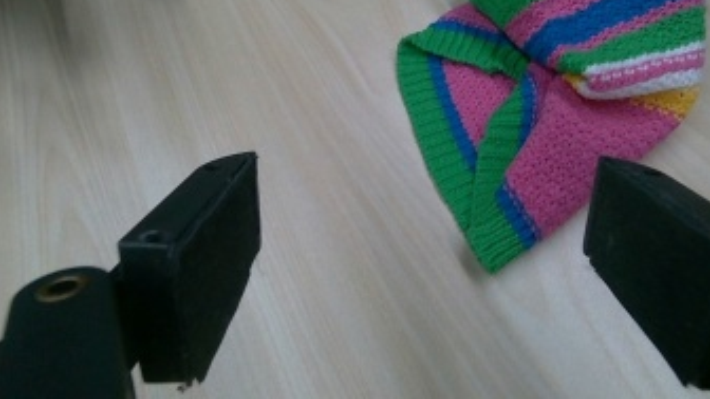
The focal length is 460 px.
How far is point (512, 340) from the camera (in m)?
0.176
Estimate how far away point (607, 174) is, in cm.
8.7
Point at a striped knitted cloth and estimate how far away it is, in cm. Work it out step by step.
Pixel: (550, 74)
Endpoints: (400, 81), (698, 81)
Size in pixels = 698 − 400 = 298 px
True size ≈ 12.8 cm
Depth = focal length × true size / size in pixels = 460 × 12.8 / 298 = 19.8 cm
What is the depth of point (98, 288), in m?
0.060
